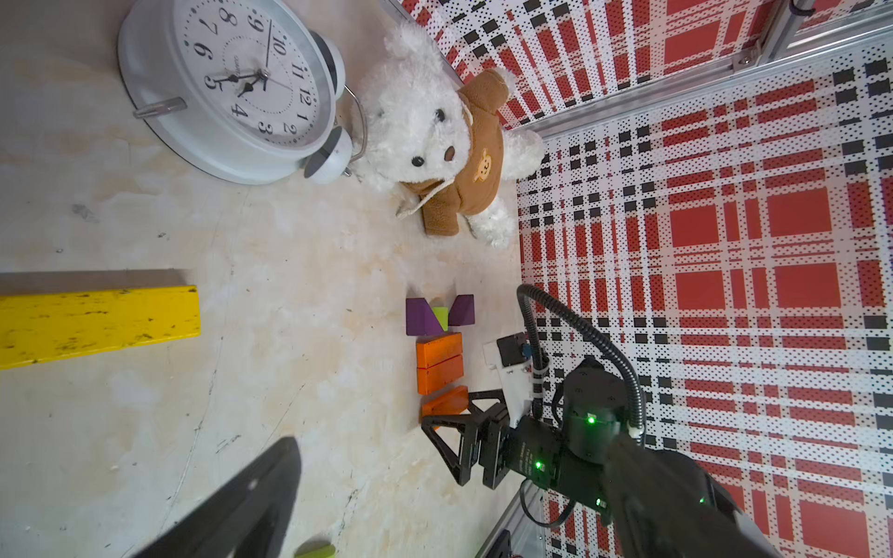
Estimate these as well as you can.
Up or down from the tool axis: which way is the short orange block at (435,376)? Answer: Shift down.
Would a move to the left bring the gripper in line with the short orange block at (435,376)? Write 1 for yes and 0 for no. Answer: 1
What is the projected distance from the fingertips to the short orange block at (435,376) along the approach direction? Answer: I'd say 0.235m.
